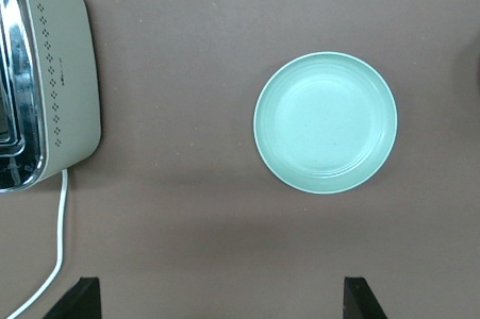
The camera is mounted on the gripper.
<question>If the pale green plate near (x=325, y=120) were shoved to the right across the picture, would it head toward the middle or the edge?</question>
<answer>The edge.</answer>
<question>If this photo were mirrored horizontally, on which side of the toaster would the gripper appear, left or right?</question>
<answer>Left.</answer>
